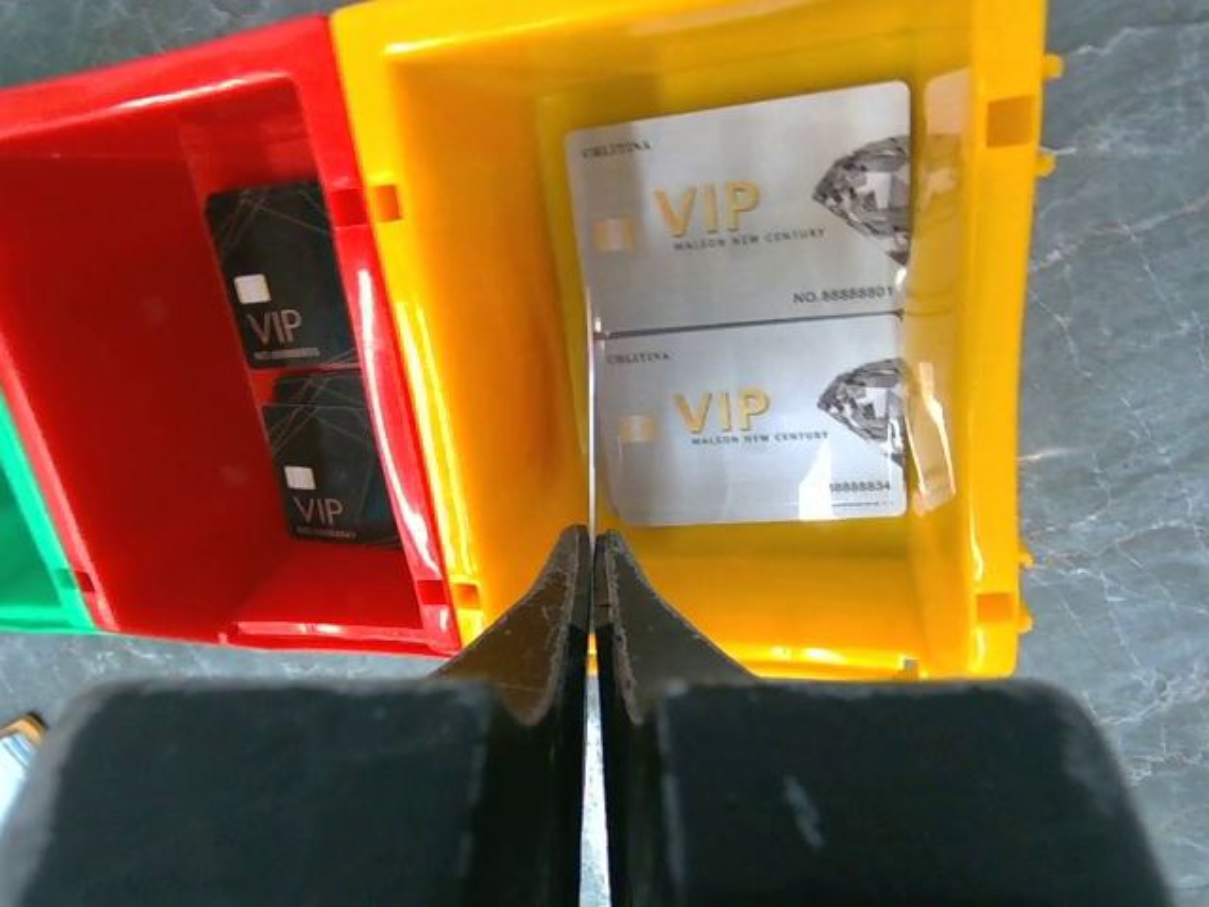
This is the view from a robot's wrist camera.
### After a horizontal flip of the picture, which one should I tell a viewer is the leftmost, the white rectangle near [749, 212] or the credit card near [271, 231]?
the white rectangle

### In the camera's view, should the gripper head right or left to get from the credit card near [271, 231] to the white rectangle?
right

